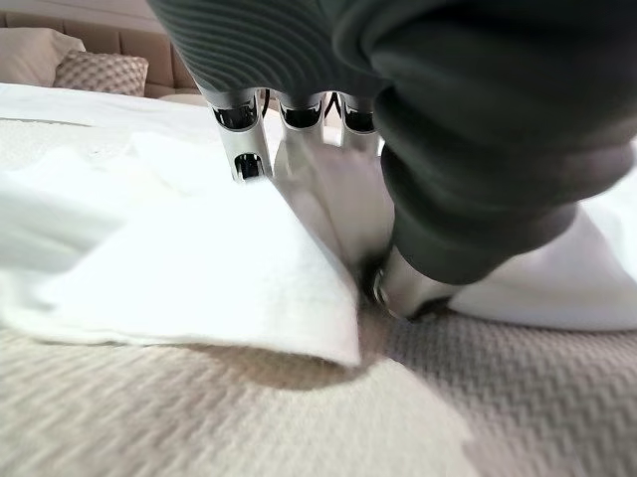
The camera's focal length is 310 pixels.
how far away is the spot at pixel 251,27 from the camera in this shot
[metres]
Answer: 0.07
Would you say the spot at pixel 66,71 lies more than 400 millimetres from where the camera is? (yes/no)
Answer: yes
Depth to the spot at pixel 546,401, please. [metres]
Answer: 0.07
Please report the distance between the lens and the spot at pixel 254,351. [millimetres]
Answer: 68
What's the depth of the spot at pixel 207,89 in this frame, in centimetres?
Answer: 10
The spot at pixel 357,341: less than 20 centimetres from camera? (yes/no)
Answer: yes
